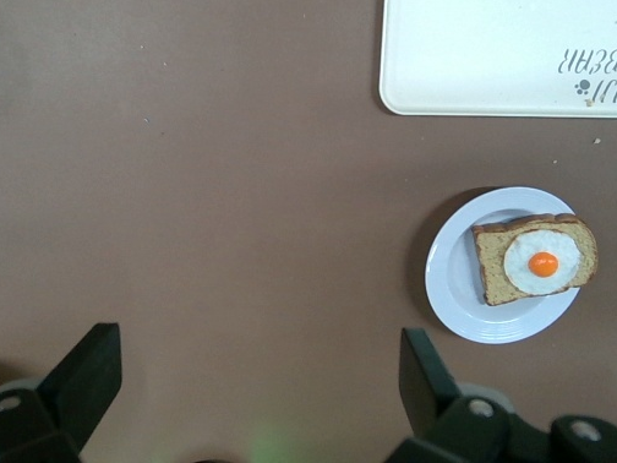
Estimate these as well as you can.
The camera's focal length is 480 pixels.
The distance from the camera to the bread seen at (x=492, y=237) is 59 centimeters.
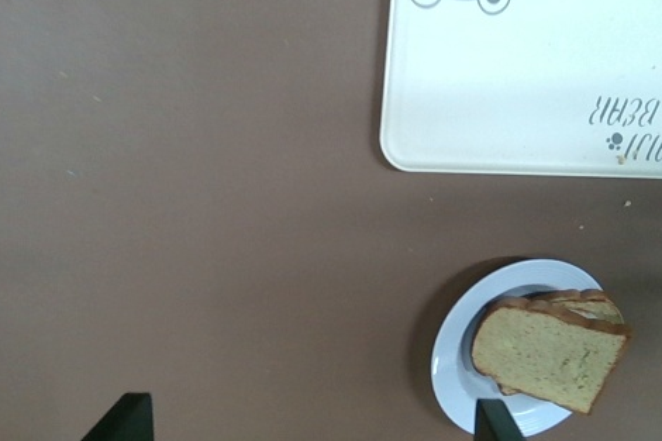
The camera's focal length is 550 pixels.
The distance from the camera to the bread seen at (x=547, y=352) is 57 centimeters.
